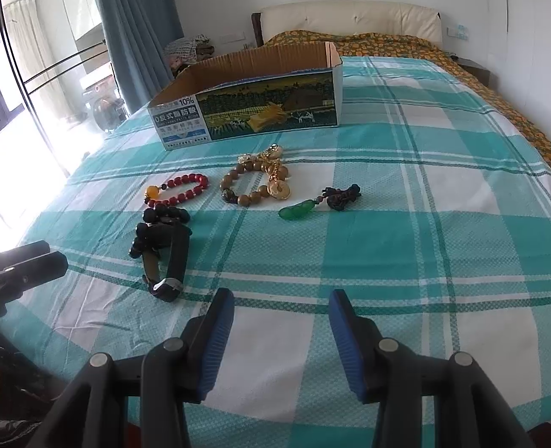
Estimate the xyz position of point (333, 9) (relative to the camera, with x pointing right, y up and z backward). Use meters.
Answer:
(0.487, 1.849, -1.641)

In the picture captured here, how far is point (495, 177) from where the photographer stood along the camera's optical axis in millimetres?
216

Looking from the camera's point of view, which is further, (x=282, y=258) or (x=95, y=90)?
(x=95, y=90)

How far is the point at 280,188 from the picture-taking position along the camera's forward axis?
25.0 cm

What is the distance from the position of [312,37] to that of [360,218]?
2184 mm

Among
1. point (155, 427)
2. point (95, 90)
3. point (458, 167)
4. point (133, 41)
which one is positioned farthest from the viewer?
point (95, 90)

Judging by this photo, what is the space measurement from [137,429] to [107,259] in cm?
18.1

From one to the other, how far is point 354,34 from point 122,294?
2429 millimetres

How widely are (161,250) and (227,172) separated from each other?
0.125m

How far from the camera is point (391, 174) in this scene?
24.8 centimetres

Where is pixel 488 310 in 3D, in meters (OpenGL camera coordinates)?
(0.151, -0.062, -0.132)

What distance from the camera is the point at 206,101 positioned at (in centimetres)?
32.1

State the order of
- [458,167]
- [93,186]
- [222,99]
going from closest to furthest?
[458,167], [222,99], [93,186]

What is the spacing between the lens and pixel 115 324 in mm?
181

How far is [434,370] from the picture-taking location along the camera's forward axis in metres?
0.064

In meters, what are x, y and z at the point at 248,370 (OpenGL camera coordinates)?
(-0.017, -0.092, -0.145)

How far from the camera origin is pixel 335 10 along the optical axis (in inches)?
64.66

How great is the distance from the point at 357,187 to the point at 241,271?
4.84 inches

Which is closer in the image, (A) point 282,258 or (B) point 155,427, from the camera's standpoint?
(B) point 155,427

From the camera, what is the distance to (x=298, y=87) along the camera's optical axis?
29.8 centimetres

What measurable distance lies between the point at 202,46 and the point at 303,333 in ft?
8.834

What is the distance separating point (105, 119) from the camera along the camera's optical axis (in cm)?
203.6

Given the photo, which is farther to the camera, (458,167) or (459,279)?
(458,167)
